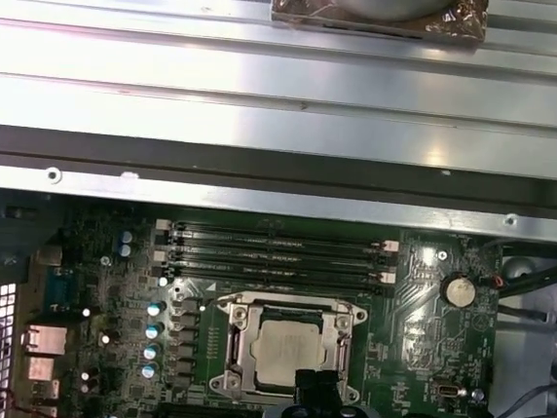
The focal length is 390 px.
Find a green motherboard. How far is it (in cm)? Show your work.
Location: (192, 312)
Opposite edges: (66, 333), (493, 346)
Size in pixels = √((493 − 66)² + (346 − 333)²) = 427 px
Actual size ≈ 28.3 cm
Distance from the camera = focal length × actual size / size in pixels = 390 × 28.3 / 427 = 25.8 cm
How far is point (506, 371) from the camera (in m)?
0.28
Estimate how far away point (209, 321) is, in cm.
26.2
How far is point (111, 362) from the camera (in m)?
0.26
